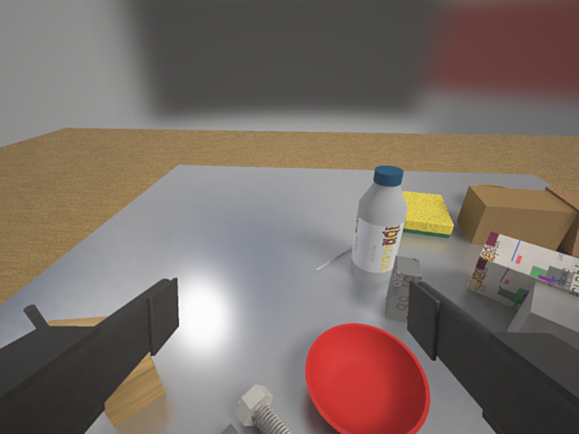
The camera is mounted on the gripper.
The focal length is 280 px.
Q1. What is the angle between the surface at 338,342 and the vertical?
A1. About 33 degrees.

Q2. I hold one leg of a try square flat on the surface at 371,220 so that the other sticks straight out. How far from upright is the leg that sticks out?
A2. About 90 degrees.

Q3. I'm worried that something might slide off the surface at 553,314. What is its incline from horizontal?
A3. About 0 degrees.

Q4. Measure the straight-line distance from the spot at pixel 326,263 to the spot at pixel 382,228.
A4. About 9.9 centimeters.

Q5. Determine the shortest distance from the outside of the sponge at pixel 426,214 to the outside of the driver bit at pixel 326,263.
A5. About 9.7 centimeters.

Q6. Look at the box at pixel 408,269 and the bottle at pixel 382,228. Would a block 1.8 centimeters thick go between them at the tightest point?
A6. Yes.

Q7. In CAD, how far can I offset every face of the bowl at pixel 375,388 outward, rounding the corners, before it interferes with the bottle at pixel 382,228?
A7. About 9.2 centimeters.

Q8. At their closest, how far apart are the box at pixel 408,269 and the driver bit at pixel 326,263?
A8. About 8.6 centimeters.

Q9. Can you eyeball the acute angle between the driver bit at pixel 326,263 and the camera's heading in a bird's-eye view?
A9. About 50 degrees.

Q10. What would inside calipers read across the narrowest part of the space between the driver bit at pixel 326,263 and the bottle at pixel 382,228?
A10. About 1.4 centimeters.

